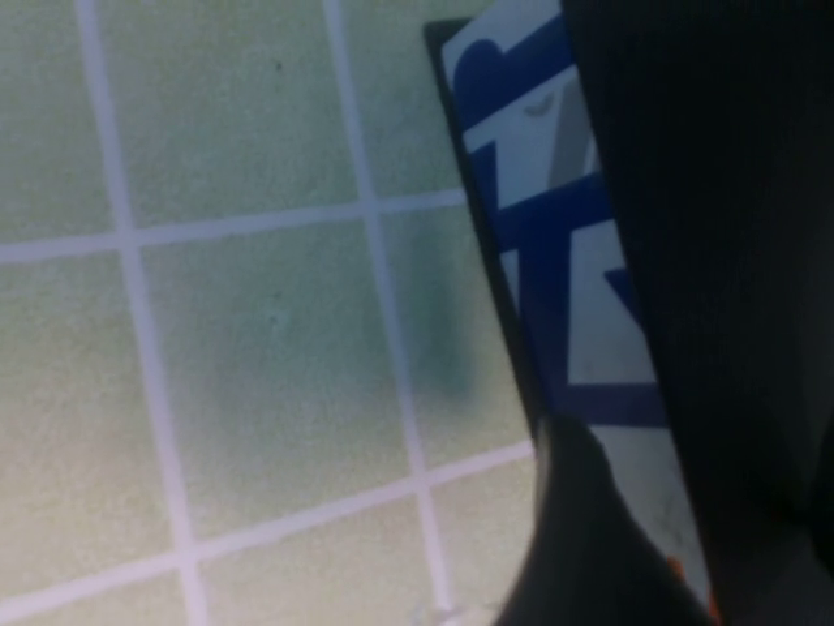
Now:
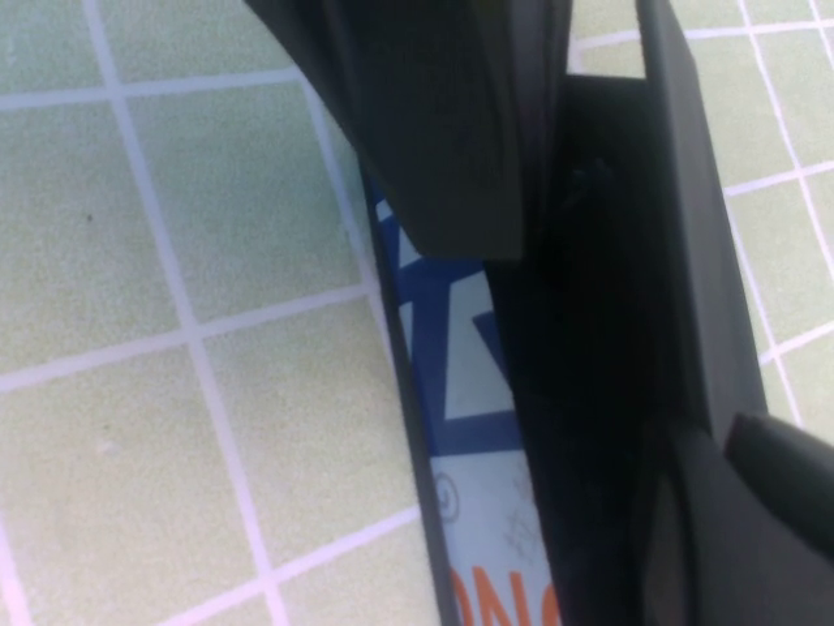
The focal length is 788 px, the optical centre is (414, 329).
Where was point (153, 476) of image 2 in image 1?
[318, 354]
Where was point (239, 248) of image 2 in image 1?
[424, 123]
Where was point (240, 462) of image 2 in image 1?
[404, 354]
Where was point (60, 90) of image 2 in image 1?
out of view
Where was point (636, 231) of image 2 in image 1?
out of view
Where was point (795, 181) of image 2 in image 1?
out of view
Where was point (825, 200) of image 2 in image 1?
out of view
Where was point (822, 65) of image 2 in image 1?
out of view
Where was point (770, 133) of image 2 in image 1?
out of view
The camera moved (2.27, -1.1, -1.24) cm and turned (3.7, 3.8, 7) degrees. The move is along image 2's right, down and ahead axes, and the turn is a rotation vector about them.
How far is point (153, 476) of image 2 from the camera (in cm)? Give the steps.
In image 1: (318, 354)
Lens distortion: small
Corrected for the turn = (318, 354) rotated by (-3.7, -3.8, -7) degrees = (271, 420)
Shift in x = 271 - 153 = 118 px
Pixels from centre = 271 - 414 = -143 px
Depth = (focal length * move right - pixels from centre * move ahead) / shift = (788 * 2.27 - (-143) * (-1.24)) / 118 = (1788.76 - 177.32) / 118 = 1611.44 / 118 = 13.7 cm
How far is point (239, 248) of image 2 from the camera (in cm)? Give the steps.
In image 1: (424, 123)
Lens distortion: small
Corrected for the turn = (424, 123) rotated by (-3.7, -3.8, -7) degrees = (350, 179)
Shift in x = 350 - 239 = 111 px
Pixels from centre = 350 - 414 = -64 px
Depth = (focal length * move right - pixels from centre * move ahead) / shift = (788 * 2.27 - (-64) * (-1.24)) / 111 = (1788.76 - 79.36) / 111 = 1709.4 / 111 = 15.4 cm
